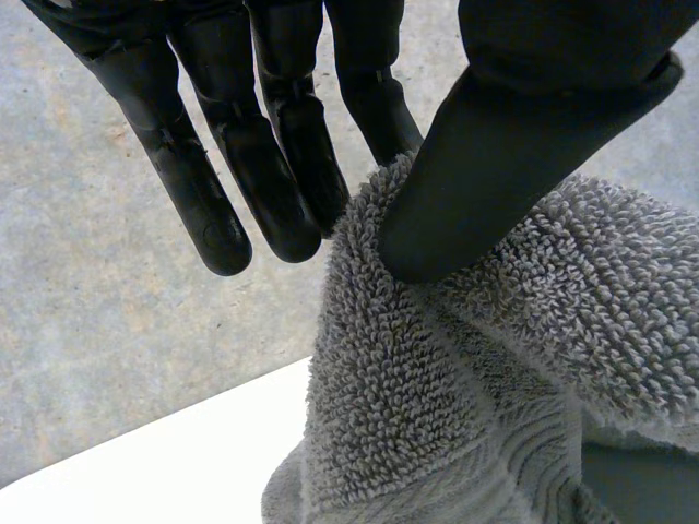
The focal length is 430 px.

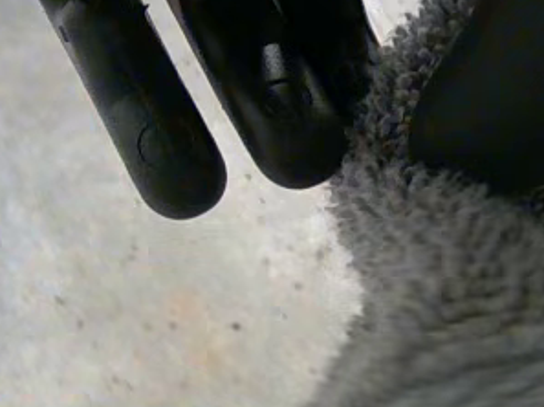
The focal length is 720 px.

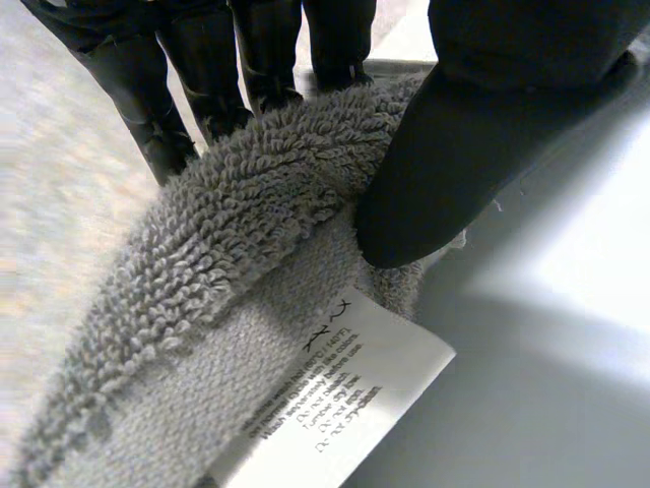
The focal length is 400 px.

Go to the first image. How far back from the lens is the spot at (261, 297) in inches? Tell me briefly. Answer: The distance between the lens and the spot at (261, 297) is 26.4 inches.
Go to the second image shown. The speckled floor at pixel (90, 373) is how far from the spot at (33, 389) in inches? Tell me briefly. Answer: The spot at (33, 389) and the speckled floor at pixel (90, 373) are 2.3 inches apart.
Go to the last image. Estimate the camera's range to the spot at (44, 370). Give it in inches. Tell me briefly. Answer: Relative to the camera, the spot at (44, 370) sits at a depth of 20.7 inches.
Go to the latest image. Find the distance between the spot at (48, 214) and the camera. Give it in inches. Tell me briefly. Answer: The camera sees the spot at (48, 214) at a depth of 20.3 inches.
